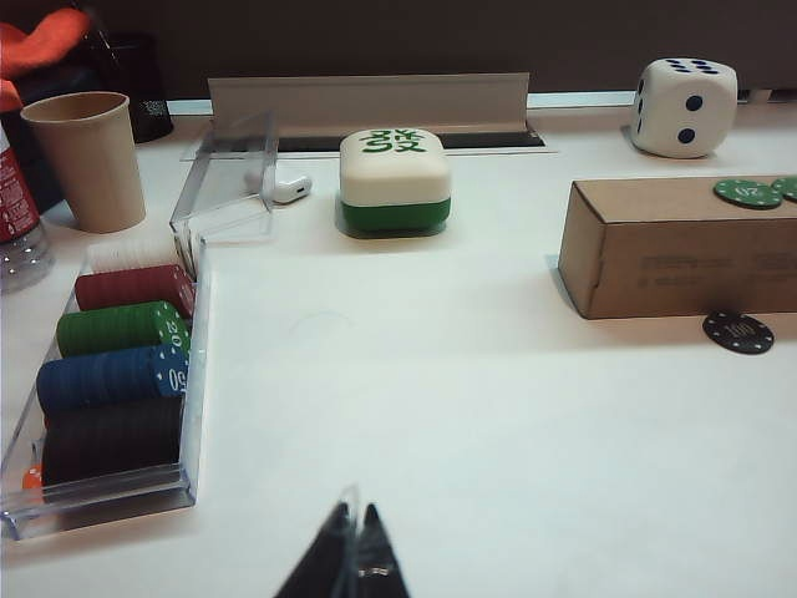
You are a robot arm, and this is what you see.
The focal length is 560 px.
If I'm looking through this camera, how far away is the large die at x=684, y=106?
54.9cm

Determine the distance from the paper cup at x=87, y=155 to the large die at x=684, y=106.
52.4cm

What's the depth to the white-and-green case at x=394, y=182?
41.6cm

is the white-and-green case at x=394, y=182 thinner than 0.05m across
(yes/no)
no

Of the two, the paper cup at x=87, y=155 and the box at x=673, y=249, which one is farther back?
the paper cup

